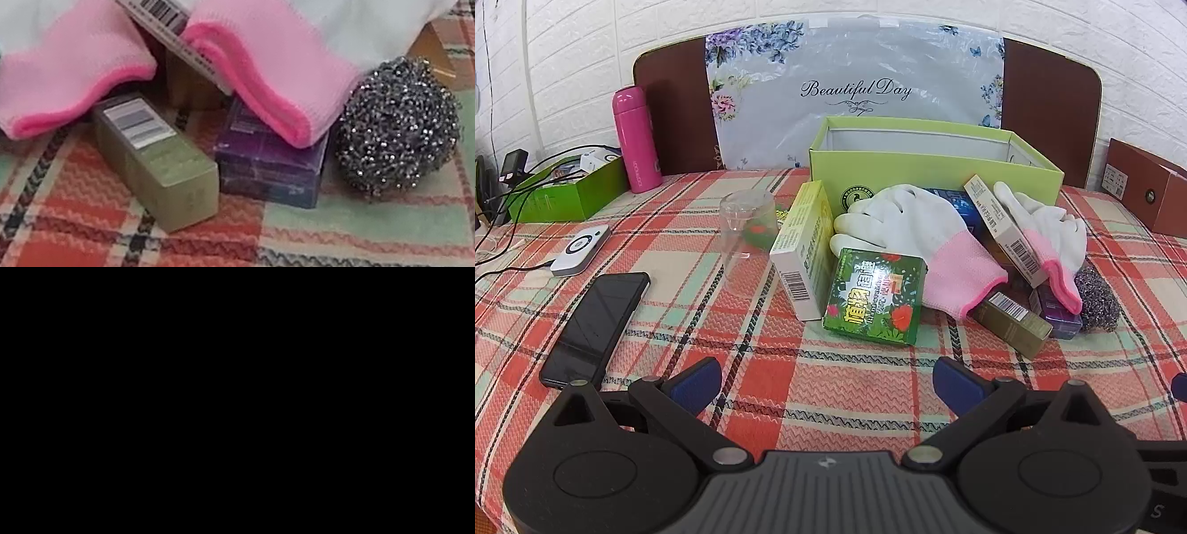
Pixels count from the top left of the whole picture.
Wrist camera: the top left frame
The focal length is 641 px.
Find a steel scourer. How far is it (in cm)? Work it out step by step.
Position in the image: (397, 135)
Edge pixels: (338, 172), (446, 88)
Apparent span = √((446 - 338)² + (172 - 88)²) = 137 px
Physical span ≈ 5.3 cm
Distance = focal length × physical span / apparent span = 641 × 5.3 / 137 = 24.8 cm
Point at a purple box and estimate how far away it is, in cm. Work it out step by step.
Position in the image: (272, 165)
Edge pixels: (211, 143), (325, 165)
Apparent span = √((325 - 211)² + (165 - 143)²) = 116 px
Physical span ≈ 4.2 cm
Distance = focal length × physical span / apparent span = 641 × 4.2 / 116 = 23.2 cm
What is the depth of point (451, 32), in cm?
36.4
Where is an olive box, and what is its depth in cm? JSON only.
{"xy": [156, 160], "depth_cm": 22.1}
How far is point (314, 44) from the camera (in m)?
0.247
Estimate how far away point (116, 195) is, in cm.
23.8
